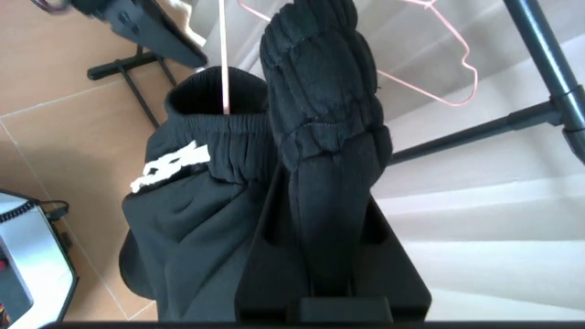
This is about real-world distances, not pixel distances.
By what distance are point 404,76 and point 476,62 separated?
0.558 feet

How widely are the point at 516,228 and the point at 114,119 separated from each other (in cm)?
138.1

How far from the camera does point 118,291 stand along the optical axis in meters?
1.068

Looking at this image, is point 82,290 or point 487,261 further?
point 82,290

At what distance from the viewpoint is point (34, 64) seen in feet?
3.512

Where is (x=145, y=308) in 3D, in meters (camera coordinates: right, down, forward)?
(-0.543, 0.537, 1.098)

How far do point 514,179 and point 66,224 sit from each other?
4.456 feet

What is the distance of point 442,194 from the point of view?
78.9 centimetres

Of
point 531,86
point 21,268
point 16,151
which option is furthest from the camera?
point 16,151

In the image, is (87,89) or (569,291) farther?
(87,89)

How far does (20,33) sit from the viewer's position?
1065 millimetres

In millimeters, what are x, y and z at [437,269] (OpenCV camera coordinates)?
(480, 333, 942)

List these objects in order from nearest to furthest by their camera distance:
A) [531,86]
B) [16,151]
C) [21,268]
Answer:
1. [531,86]
2. [21,268]
3. [16,151]

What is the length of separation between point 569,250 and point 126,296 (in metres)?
1.320

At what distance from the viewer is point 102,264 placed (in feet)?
3.484

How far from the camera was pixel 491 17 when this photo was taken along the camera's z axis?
0.534m

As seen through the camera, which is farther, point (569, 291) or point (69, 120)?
point (69, 120)

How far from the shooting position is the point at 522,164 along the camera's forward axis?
1.971ft

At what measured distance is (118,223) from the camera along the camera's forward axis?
3.642ft

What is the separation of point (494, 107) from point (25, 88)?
4.787 ft

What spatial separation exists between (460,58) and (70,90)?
4.294 ft

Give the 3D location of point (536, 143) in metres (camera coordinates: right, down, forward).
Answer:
(0.486, -0.047, 0.566)

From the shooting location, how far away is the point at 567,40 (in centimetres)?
46.7
